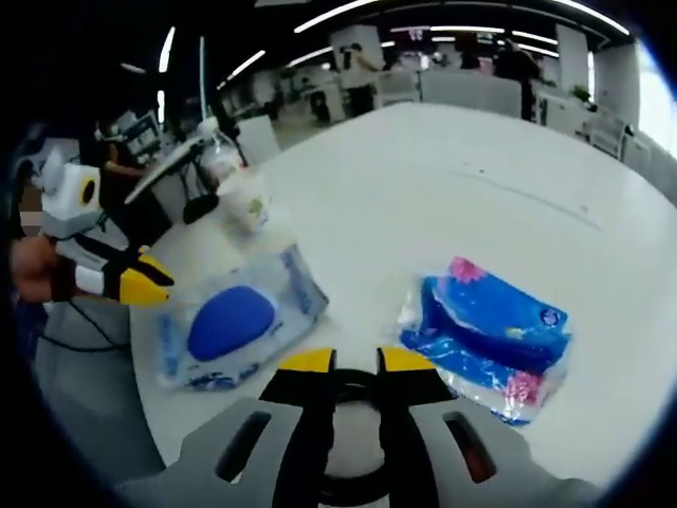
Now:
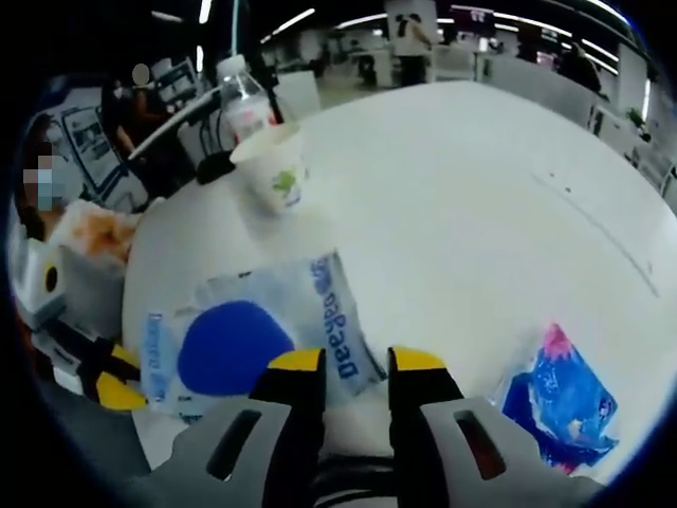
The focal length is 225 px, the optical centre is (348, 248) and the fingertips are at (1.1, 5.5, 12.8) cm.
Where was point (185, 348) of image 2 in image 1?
[193, 330]
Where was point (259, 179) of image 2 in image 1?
[238, 205]
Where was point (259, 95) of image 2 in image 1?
[230, 147]
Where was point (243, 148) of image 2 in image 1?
[224, 186]
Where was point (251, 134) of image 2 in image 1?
[227, 177]
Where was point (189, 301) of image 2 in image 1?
[193, 299]
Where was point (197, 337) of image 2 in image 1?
[203, 318]
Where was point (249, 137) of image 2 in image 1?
[226, 178]
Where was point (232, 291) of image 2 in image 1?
[226, 282]
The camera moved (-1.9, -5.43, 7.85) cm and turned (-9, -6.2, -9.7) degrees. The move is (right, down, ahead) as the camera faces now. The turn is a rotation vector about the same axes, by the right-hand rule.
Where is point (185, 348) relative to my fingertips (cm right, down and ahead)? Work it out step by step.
Match in image 1: (193, 330)
Lens distortion: too large to triangulate
Depth by eye ~ 13.8 cm
Right of the camera ~ -13.7 cm
Down from the camera ~ 8.5 cm
Offset = (right, down, depth) - fingertips = (-13.7, 8.5, 13.8) - (1.1, 5.5, 12.8) = (-14.8, 3.0, 1.0) cm
Between the fingers? no
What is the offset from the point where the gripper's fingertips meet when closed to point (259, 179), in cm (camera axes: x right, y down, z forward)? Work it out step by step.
Match in image 1: (238, 205)
Lens distortion: too large to triangulate
Depth by eye ~ 18.1 cm
Right of the camera ~ -7.8 cm
Down from the camera ~ -6.1 cm
Offset = (right, down, depth) - fingertips = (-7.8, -6.1, 18.1) - (1.1, 5.5, 12.8) = (-8.9, -11.6, 5.3) cm
Between the fingers? no
